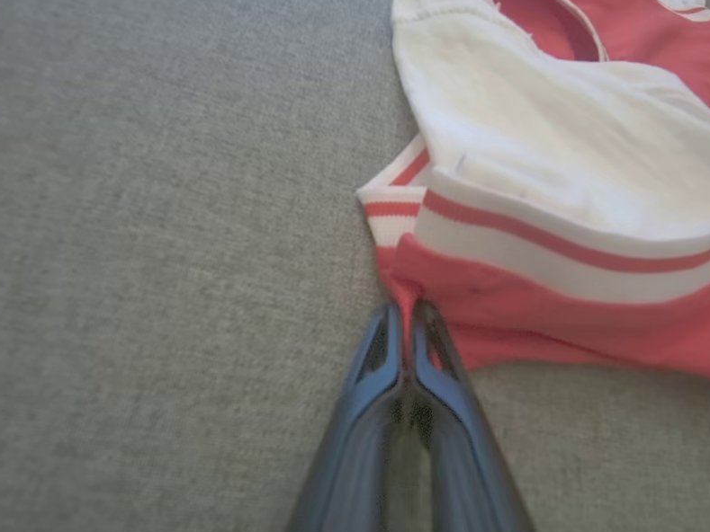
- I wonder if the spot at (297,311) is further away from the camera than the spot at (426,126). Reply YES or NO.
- NO.
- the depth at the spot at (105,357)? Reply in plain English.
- Measured from the camera, the spot at (105,357) is 3.5 inches away.
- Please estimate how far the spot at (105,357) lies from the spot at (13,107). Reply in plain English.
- The Euclidean distance from the spot at (105,357) to the spot at (13,107) measures 2.5 inches.
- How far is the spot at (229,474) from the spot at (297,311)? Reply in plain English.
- The distance from the spot at (229,474) to the spot at (297,311) is 1.4 inches.
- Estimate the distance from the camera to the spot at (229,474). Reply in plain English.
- The distance between the lens and the spot at (229,474) is 3.4 inches.
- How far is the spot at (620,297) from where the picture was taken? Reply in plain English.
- In this image, the depth of the spot at (620,297) is roughly 4.0 inches.
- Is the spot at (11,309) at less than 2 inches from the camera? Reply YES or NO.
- NO.
